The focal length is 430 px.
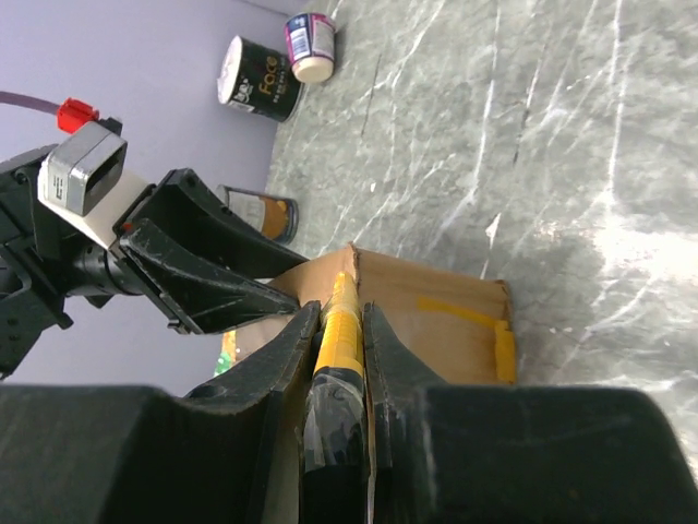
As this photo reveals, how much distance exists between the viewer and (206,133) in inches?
28.17

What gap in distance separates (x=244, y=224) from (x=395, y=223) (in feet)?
0.56

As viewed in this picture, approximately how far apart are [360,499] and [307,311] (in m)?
0.07

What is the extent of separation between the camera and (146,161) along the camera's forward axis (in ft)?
2.23

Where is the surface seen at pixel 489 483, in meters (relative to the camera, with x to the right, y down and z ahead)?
(0.009, 0.015, 0.029)

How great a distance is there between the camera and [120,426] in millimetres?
33

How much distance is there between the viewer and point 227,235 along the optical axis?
1.055 feet

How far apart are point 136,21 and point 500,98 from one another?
1.887 ft

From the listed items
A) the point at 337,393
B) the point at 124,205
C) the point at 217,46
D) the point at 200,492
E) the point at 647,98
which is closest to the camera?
the point at 200,492

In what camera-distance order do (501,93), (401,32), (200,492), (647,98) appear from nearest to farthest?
(200,492)
(647,98)
(501,93)
(401,32)

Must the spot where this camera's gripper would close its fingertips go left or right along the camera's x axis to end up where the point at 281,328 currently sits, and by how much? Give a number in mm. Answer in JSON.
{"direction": "left", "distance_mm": 51}

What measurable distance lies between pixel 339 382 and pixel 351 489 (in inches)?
0.81

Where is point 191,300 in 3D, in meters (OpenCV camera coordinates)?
(-0.118, 0.029, 0.305)

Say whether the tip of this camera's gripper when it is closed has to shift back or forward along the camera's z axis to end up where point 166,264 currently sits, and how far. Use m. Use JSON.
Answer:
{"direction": "forward", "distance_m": 0.124}

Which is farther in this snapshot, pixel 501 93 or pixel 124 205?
pixel 501 93

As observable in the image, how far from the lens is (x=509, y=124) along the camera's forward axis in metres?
0.34

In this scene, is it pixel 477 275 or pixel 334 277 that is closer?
pixel 334 277

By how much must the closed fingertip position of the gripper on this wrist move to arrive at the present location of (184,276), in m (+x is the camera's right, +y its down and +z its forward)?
(-0.108, -0.007, 0.132)

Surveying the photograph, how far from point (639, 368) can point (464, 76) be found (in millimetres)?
272

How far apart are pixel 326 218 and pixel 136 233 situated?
12.33 inches

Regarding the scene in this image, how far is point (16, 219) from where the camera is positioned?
0.983 ft

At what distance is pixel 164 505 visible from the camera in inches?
1.55

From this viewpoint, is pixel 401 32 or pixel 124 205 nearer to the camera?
pixel 124 205

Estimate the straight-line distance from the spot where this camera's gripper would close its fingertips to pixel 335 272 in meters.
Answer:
0.12

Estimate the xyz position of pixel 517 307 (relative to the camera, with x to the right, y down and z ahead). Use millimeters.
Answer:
(117, 35, 313)

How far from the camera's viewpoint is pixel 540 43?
318 millimetres

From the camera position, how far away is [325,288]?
27.3 centimetres
